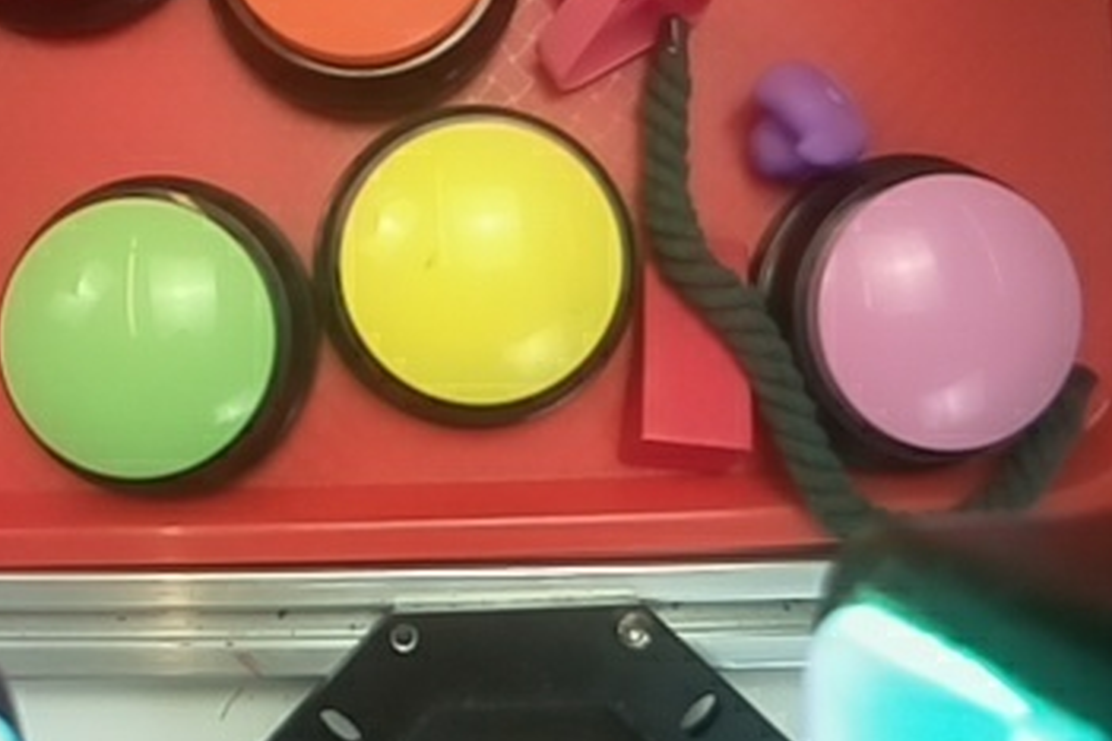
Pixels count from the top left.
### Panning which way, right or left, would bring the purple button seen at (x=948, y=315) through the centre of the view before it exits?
right

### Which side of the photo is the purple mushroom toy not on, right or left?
left

